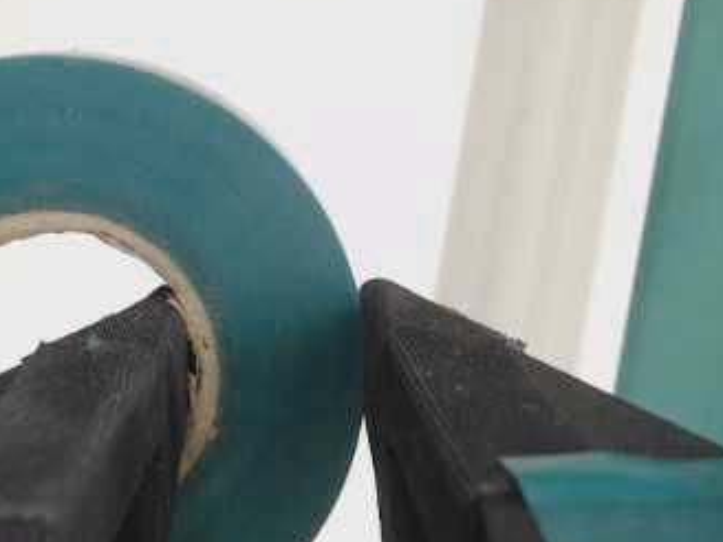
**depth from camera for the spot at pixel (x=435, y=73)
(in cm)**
Maybe 36.1 cm.

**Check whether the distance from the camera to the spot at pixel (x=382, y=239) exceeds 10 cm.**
Yes.

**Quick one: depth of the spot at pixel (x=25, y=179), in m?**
Maybe 0.129 m.

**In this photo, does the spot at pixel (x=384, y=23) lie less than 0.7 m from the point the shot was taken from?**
Yes.

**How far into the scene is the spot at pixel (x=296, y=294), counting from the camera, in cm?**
About 13.5 cm from the camera.

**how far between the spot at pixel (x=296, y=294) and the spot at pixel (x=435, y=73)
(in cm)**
Looks like 23.4 cm.

